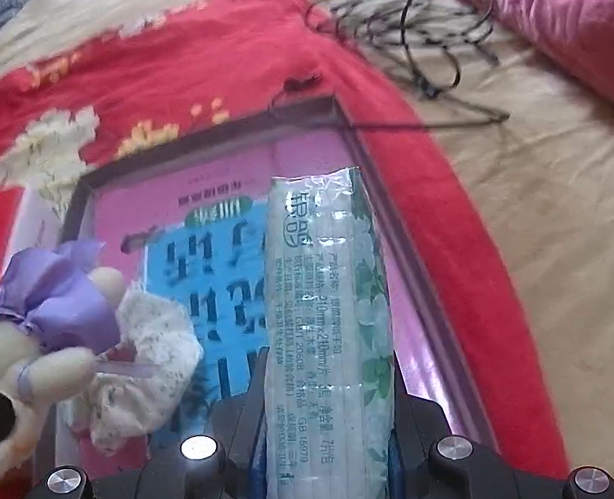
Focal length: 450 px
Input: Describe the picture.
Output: A gripper holds a plastic-wrapped pack with Chinese text above a framed pink and blue item, with a plush toy and a white lacy scrunchie nearby on patterned bedding.
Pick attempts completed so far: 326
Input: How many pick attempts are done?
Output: 326 pick attempts
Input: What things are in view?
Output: There is a plastic-wrapped pack, a white scrunchie, a plush toy with a purple bow, a dark cable, a framed pink and blue item, and red floral fabric.
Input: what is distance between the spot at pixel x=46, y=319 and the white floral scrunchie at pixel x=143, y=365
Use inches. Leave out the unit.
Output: 3.5
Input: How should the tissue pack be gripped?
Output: Hold it gently by its sides so the soft plastic wrapper isn't crushed.
